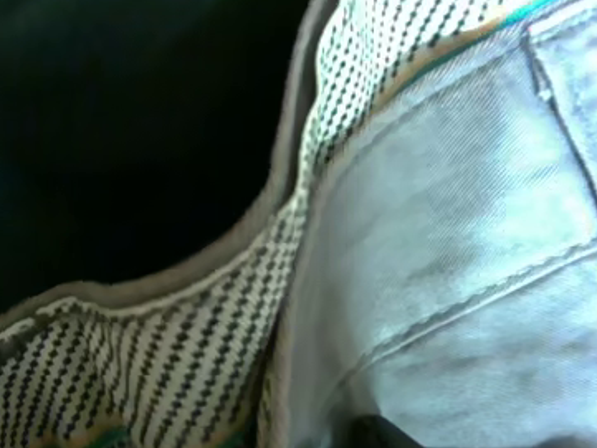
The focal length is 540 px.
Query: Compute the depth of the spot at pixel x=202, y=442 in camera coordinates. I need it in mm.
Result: 72
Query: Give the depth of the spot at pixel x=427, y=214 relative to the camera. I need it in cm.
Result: 10.1
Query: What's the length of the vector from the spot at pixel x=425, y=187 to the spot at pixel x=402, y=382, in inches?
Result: 1.4
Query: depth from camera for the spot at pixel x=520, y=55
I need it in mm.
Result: 100
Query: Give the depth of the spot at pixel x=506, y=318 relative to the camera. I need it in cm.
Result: 10.8
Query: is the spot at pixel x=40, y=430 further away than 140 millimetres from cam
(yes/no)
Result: No.
